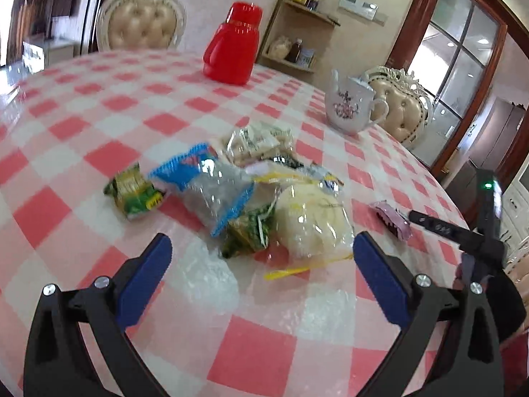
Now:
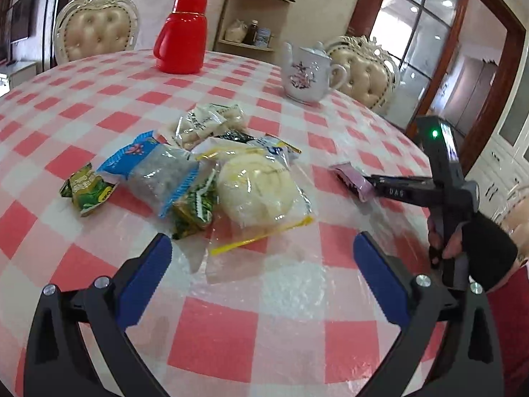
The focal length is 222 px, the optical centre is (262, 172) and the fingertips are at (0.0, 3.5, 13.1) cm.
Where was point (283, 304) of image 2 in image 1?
[320, 329]
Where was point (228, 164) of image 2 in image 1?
[288, 192]
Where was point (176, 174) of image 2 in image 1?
[232, 193]
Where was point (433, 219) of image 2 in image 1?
[461, 268]
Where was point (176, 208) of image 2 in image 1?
[233, 229]
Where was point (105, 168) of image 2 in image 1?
[158, 174]
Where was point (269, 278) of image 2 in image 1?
[310, 304]
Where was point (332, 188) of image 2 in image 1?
[369, 224]
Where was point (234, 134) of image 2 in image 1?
[285, 158]
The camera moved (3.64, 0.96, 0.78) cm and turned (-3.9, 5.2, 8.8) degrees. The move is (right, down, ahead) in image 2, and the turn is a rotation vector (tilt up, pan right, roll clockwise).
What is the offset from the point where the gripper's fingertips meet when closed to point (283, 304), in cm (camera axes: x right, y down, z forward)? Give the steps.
Same point in image 1: (320, 329)
Lens distortion: too large to triangulate
Estimated depth ≈ 15.3 cm
Right of the camera ≈ 1.7 cm
Down from the camera ≈ 10.5 cm
From the fingertips = (right, down, depth) - fingertips = (1.7, 10.5, 15.3) - (0.0, 3.5, 13.1) = (1.7, 7.0, 2.2) cm
Would closing now pinch that exact spot? no
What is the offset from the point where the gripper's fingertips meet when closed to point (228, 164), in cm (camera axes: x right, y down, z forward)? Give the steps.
Same point in image 1: (288, 192)
Lens distortion: small
Corrected for the turn = (288, 192) rotated by (3.9, -5.2, -8.8) degrees = (269, 174)
Shift in x = 269 - 228 = 41 px
Pixels from centre = 269 - 262 = 7 px
Depth = (focal length * move right - pixels from centre * move ahead) / shift = (222 * 3.64 - 7 * 0.78) / 41 = (808.08 - 5.46) / 41 = 802.62 / 41 = 19.6 cm
Right of the camera = (x - centre x) * depth / focal length = (228 - 262) * 19.6 / 222 = -3.0 cm
Down from the camera = (y - centre y) * depth / focal length = (164 - 172) * 19.6 / 222 = -0.7 cm
From the fingertips = (right, down, depth) - fingertips = (-3.0, -0.7, 19.6) - (0.0, 3.5, 13.1) = (-3.0, -4.2, 6.5) cm
Would closing now pinch that exact spot? no
